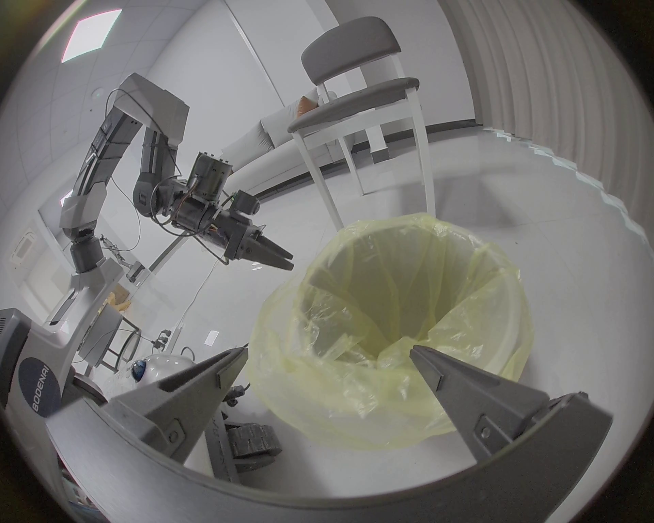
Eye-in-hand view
<question>camera-to-spot at [388, 142] minus camera-to-spot at [359, 270] in centimetres? Roughly is fine.</question>
<answer>By about 144 centimetres.</answer>
<question>camera-to-spot at [232, 188] minus camera-to-spot at [298, 357] in centimetres? Roughly is fine.</question>
<answer>By about 149 centimetres.</answer>
<question>camera-to-spot at [292, 200] minus camera-to-spot at [245, 196] in centimetres? Roughly is fine.</question>
<answer>By about 110 centimetres.</answer>
<question>How far back from the lens is the spot at [244, 228] in centimetres? Roughly is fine.</question>
<answer>It's 22 centimetres away.</answer>
<question>Taking depth into account, what's the distance between the spot at [298, 357] and the spot at [244, 228] in centimetres? Roughly is fine.</question>
<answer>Approximately 17 centimetres.</answer>
<question>what is distance between the spot at [388, 142] and the spot at [292, 200]
Give it in centimetres. Roughly is fine.</question>
<answer>Approximately 133 centimetres.</answer>
<question>Please compute the straight-line distance between the spot at [232, 188] and the spot at [359, 270]. Give it in centimetres. Roughly is fine.</question>
<answer>Straight line: 190 centimetres.</answer>
